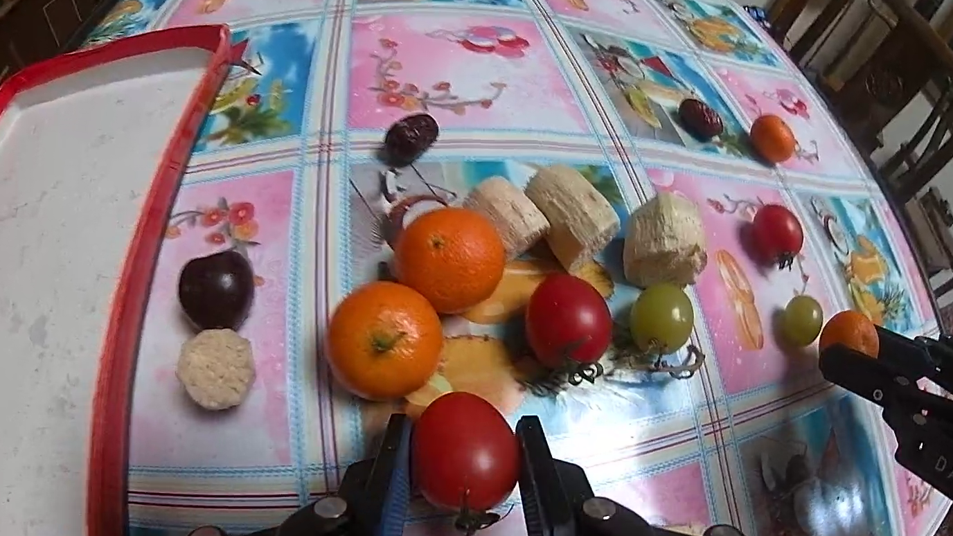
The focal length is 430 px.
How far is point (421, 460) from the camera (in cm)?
10.5
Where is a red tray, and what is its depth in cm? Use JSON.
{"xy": [117, 292], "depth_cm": 10.5}
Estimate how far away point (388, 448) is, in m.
0.100
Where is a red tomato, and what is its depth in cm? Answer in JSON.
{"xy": [467, 451], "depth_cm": 10.1}
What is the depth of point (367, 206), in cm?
16.3
